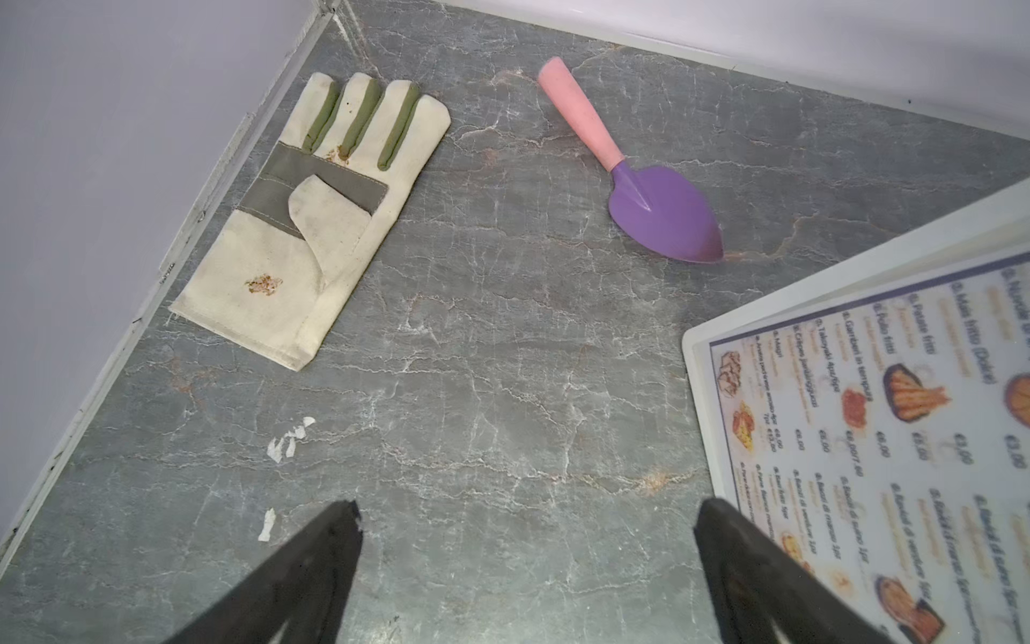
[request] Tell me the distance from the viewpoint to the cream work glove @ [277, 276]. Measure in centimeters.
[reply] 30.3 centimeters
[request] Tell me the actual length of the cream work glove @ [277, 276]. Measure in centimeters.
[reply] 25.6 centimeters
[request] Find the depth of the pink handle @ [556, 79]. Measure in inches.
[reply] 12.2 inches
